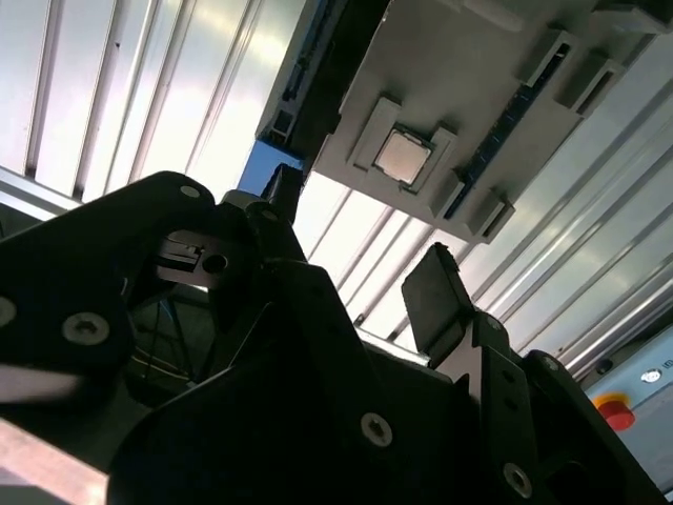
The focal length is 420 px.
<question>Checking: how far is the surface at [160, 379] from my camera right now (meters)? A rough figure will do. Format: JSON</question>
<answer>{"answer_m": 1.59}</answer>
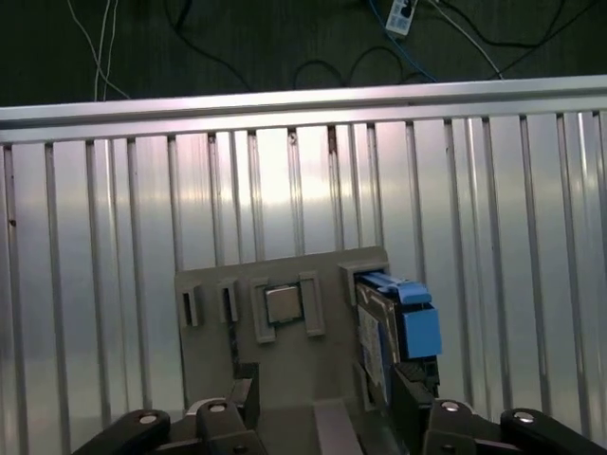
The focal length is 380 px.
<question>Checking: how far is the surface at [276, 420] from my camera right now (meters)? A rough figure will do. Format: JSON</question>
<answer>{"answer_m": 0.36}</answer>
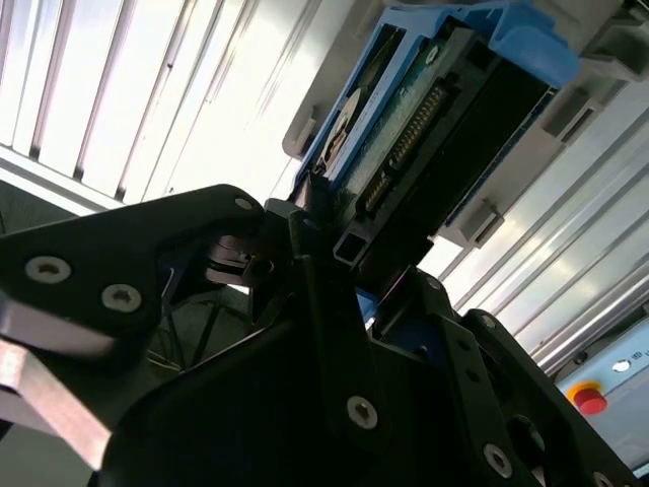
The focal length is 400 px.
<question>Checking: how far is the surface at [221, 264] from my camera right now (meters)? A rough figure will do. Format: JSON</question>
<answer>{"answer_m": 0.11}</answer>
